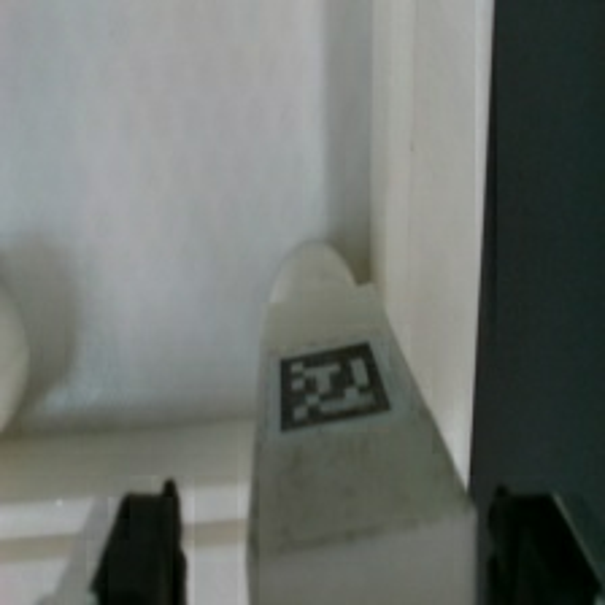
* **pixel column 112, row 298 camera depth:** 0.14 m
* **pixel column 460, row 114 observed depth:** 0.11 m
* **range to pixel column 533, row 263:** 0.15 m
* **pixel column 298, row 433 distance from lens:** 0.08 m
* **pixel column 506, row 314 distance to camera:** 0.15 m
